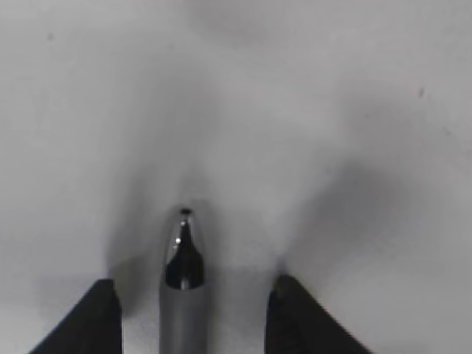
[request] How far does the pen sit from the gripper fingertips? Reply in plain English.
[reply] Distance is 0.9 centimeters.
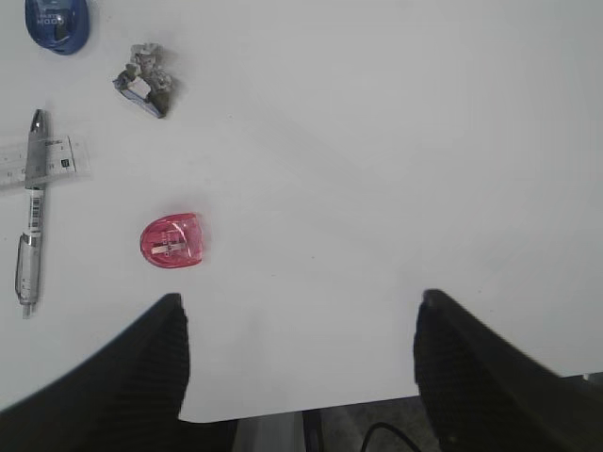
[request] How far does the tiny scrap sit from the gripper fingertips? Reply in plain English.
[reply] Distance is 23.7 centimeters.
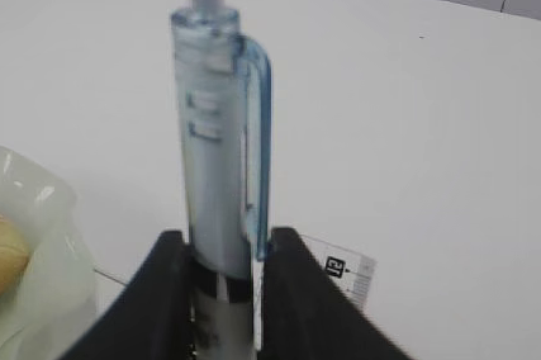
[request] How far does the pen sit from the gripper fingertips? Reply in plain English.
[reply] Distance is 4.3 centimeters.
